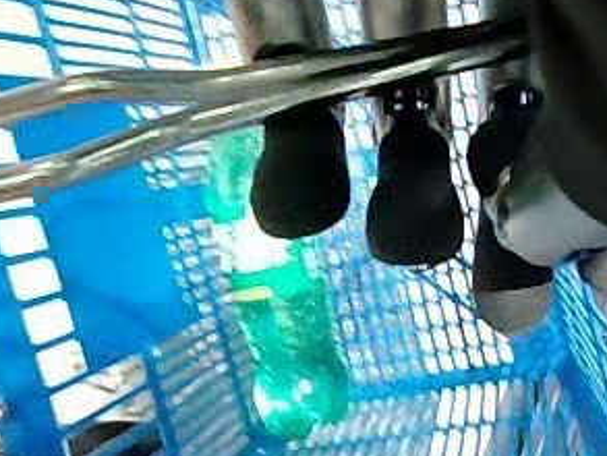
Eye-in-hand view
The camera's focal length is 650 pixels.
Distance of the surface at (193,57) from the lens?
44.7 centimetres
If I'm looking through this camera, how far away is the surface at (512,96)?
12.9 centimetres
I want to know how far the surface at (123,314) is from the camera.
34.8 centimetres
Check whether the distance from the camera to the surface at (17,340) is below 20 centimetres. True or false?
False
